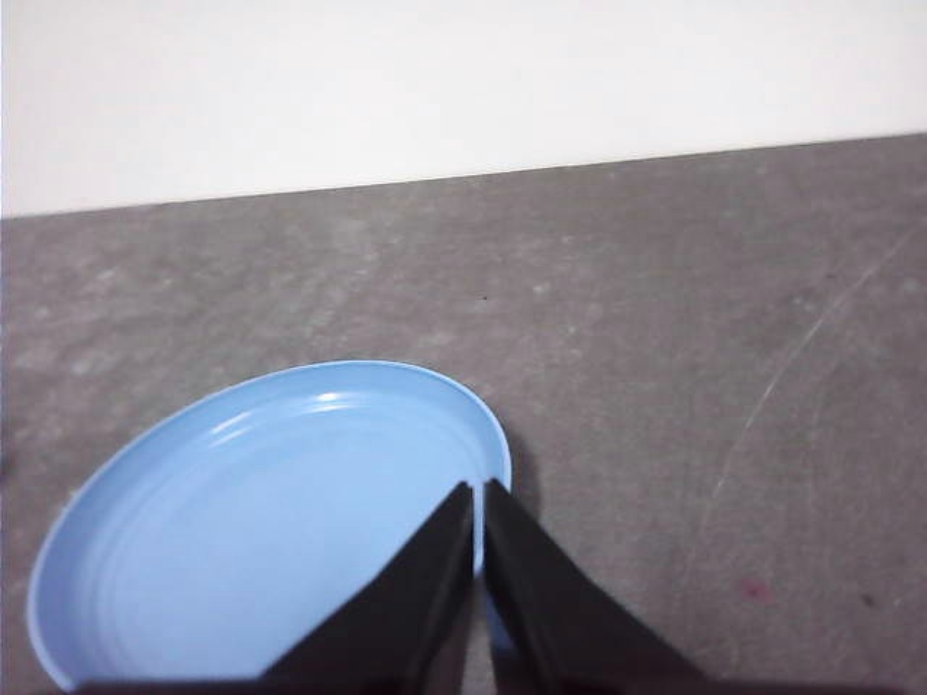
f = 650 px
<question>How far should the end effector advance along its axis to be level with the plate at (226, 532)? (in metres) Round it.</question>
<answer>About 0.15m.</answer>
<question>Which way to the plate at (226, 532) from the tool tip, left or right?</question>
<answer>Left.</answer>
